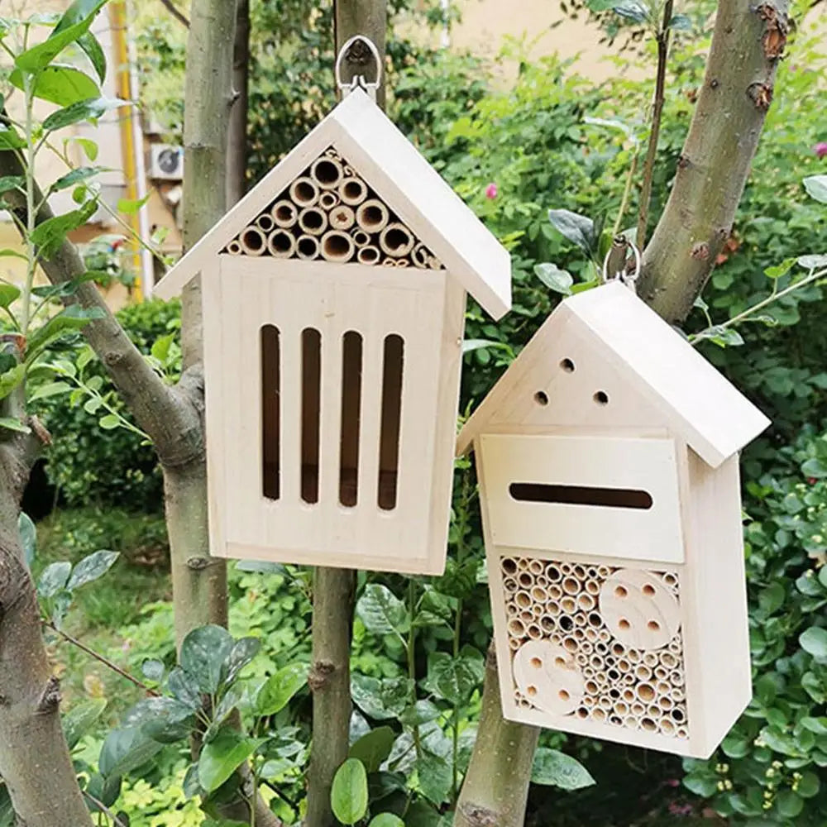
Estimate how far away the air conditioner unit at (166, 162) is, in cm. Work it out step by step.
Edges: (166, 143), (166, 180)
True span ~ 16.8 cm
Span in pixels = 180 - 143 = 37 px
Focal length ~ 830 px
Distance from the camera = focal length * true span / span in pixels = 830 * 16.8 / 37 = 376.9 cm
